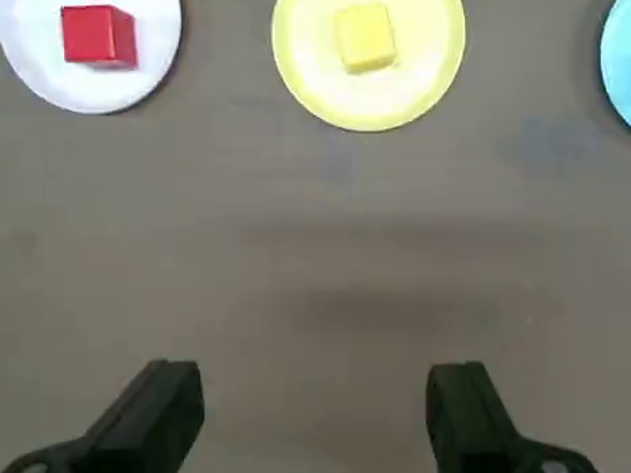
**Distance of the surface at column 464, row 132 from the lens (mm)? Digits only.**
513

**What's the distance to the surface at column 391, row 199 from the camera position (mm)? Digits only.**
532

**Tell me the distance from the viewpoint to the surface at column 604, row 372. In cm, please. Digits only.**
54.1

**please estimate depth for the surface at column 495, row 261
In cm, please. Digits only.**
53.2

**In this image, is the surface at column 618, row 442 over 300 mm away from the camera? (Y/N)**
Y

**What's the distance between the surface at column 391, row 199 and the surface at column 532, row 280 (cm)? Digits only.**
16.7

